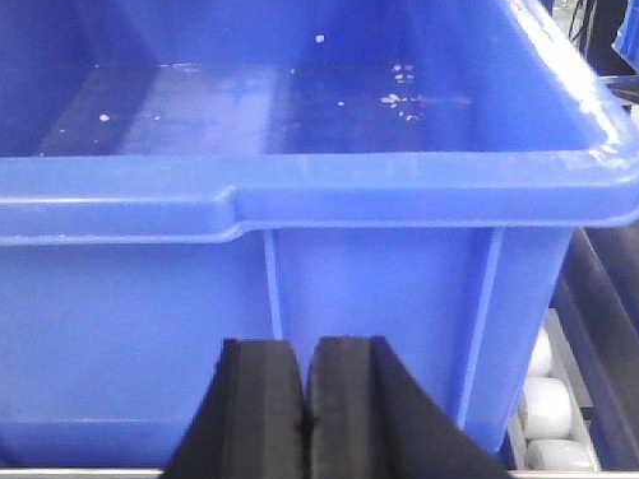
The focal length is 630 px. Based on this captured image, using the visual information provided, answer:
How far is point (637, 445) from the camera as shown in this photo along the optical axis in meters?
0.32

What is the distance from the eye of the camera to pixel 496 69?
0.914 feet

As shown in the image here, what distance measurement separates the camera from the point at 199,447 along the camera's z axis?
84 millimetres

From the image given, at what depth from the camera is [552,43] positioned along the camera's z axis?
23.4 centimetres

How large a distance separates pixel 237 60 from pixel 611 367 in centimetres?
44.3

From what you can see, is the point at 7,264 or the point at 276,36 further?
the point at 276,36

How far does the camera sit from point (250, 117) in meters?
0.54

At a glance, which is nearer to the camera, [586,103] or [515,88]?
[586,103]

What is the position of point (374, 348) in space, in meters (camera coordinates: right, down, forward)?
(0.009, 0.018, 0.107)

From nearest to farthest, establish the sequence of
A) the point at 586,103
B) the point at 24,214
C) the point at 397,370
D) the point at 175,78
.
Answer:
the point at 397,370 → the point at 24,214 → the point at 586,103 → the point at 175,78

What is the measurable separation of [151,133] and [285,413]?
47.0 centimetres

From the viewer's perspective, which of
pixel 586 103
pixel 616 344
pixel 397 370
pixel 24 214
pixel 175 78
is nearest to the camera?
pixel 397 370

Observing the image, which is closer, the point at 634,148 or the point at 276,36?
the point at 634,148

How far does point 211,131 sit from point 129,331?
0.33 metres

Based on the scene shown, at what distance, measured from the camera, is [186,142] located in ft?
1.69

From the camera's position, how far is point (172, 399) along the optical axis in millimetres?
253

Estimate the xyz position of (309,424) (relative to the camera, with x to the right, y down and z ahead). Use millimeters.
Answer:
(-1, 26, 92)

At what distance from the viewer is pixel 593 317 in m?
0.37

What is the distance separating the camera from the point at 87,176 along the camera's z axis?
0.18 metres

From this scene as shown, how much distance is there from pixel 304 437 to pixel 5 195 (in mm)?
123

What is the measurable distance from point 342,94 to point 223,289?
39.7 cm

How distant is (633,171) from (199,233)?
11.9cm

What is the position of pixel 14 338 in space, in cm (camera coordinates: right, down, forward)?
(-10.9, 3.5, 22.9)
